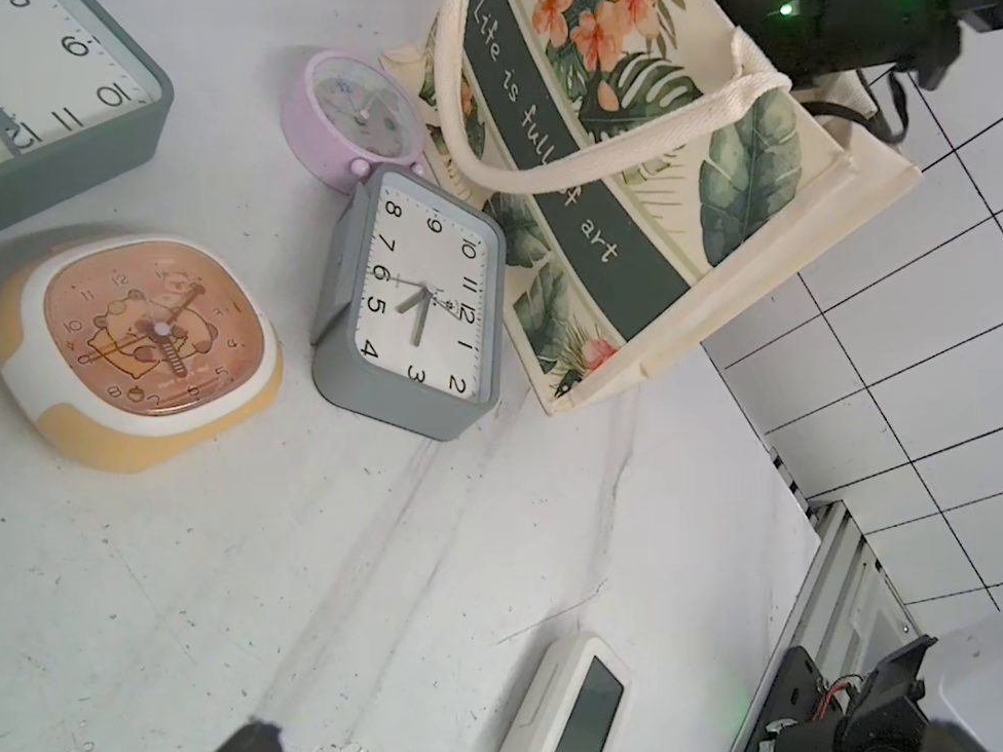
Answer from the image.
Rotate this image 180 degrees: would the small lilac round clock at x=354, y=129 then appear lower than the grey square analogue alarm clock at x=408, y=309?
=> yes
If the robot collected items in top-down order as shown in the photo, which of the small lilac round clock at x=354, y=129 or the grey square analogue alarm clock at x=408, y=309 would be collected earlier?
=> the small lilac round clock
